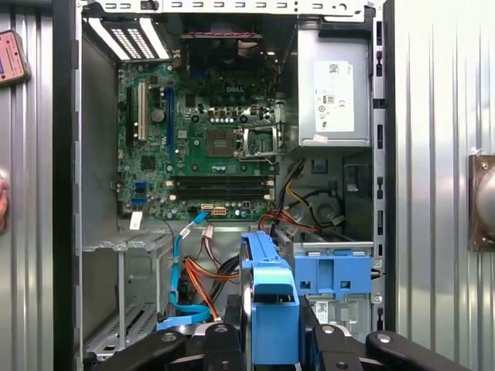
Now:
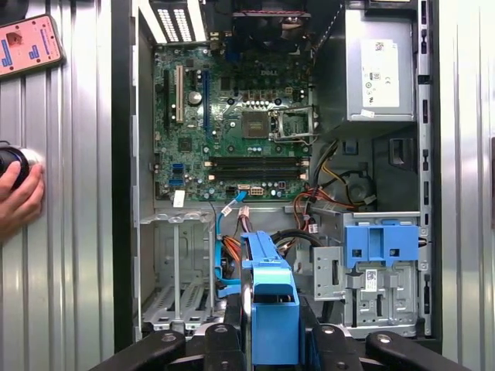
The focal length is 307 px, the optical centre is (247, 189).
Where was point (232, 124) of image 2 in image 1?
[196, 142]
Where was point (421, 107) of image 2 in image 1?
[375, 132]
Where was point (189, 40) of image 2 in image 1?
[152, 57]
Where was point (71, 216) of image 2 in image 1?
[35, 233]
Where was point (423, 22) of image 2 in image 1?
[378, 44]
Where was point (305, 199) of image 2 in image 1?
[270, 220]
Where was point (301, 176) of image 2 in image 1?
[265, 196]
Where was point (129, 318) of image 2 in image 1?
[70, 349]
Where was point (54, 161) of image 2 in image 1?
[19, 177]
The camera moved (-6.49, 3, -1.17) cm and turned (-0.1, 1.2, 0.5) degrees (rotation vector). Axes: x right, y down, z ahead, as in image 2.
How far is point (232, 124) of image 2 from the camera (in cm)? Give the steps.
In image 1: (196, 142)
Lens distortion: small
Corrected for the turn = (196, 142) rotated by (0.1, -1.2, -0.5) degrees = (189, 142)
Shift in x = 189 − 232 = -43 px
Pixels from centre = 189 − 247 = -58 px
Depth = (focal length × move right − pixels from centre × move ahead) / shift = (307 × (-6.49) − (-58) × (-1.17)) / (-43) = (-1992.43 − 67.86) / (-43) = -2060.29 / (-43) = 47.9 cm
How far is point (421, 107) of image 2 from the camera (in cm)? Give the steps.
In image 1: (375, 132)
Lens distortion: small
Corrected for the turn = (375, 132) rotated by (0.1, -1.2, -0.5) degrees = (367, 131)
Shift in x = 367 − 421 = -54 px
Pixels from centre = 367 − 247 = 120 px
Depth = (focal length × move right − pixels from centre × move ahead) / shift = (307 × (-6.49) − 120 × (-1.17)) / (-54) = (-1992.43 − (-140.4)) / (-54) = -1852.03 / (-54) = 34.3 cm
